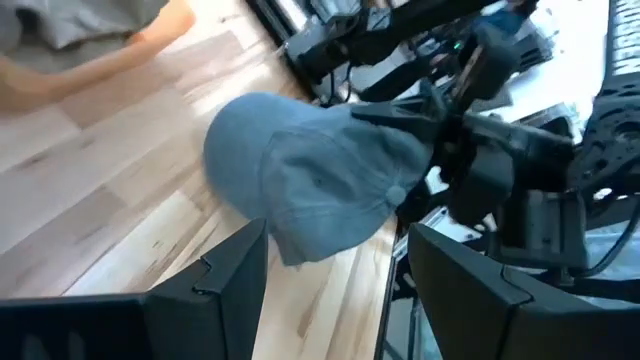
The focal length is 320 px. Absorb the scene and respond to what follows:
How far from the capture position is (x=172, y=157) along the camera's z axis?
13.00 inches

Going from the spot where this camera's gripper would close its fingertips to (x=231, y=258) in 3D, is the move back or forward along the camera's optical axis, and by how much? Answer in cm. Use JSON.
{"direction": "back", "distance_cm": 3.6}

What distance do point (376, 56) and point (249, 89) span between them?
0.692 ft

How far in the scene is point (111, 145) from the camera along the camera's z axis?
28.6cm

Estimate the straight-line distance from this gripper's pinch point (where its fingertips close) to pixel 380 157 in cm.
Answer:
19.5

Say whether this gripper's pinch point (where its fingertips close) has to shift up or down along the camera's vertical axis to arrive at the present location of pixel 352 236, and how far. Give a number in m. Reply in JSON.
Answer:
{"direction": "down", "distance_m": 0.029}

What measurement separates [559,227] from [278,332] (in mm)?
294

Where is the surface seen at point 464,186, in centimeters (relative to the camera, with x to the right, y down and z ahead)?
(11.4, 0.3, 25.9)

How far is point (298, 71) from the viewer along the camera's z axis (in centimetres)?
57.6

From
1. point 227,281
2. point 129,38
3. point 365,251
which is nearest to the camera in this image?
point 227,281

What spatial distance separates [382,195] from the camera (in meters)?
0.290

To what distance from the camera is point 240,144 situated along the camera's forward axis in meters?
0.321

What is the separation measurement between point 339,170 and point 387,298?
0.357 meters

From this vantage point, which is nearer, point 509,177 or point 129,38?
point 509,177

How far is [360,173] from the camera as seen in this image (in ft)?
0.964

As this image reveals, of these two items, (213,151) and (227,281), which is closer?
(227,281)

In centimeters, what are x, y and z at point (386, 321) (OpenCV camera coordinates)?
(10.6, 23.0, 53.5)

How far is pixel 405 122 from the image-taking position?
0.289 meters

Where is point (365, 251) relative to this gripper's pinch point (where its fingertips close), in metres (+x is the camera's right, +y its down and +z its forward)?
(0.065, 0.100, 0.454)

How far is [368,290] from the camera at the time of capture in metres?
0.525

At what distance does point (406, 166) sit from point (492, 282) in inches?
9.25

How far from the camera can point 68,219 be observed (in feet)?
0.794

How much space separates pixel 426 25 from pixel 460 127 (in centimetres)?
25.5

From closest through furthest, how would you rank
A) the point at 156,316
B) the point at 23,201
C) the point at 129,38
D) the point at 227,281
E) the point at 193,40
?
the point at 156,316 → the point at 227,281 → the point at 23,201 → the point at 129,38 → the point at 193,40

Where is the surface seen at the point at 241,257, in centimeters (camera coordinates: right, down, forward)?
(-1.8, 1.7, 7.4)

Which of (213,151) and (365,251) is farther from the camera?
(365,251)

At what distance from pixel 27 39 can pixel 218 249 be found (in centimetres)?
22.4
